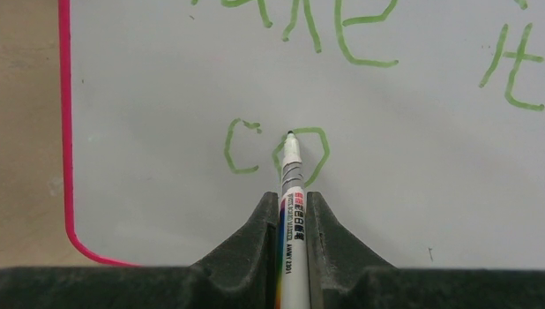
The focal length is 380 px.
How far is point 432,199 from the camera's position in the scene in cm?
22.2

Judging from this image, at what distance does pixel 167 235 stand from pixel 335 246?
187mm

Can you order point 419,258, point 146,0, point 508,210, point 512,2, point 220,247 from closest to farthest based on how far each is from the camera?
point 220,247 < point 512,2 < point 146,0 < point 508,210 < point 419,258

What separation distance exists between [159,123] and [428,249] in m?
0.18

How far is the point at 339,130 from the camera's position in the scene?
0.21 m

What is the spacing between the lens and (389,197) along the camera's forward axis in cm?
22.6

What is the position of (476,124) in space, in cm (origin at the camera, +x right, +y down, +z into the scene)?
(11.1, -1.6, 20.1)

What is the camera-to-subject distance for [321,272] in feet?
0.24

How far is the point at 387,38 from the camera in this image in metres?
0.19

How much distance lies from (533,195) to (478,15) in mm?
111

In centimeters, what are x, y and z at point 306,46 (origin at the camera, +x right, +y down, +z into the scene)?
(1.8, -5.6, 19.7)

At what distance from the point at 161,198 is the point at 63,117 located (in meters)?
0.07

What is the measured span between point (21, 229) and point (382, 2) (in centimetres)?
30.3

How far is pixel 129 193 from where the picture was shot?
246 millimetres

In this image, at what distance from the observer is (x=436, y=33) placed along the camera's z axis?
0.19m

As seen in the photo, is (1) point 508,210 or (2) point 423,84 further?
(1) point 508,210

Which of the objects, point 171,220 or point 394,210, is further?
point 171,220

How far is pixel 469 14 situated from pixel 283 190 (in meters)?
0.12

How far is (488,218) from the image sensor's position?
223 millimetres

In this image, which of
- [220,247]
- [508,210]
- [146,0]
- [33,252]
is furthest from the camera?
[33,252]

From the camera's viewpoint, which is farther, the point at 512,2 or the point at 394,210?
the point at 394,210

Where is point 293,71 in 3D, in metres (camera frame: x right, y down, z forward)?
(0.011, -0.044, 0.203)

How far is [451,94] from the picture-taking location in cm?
19.7
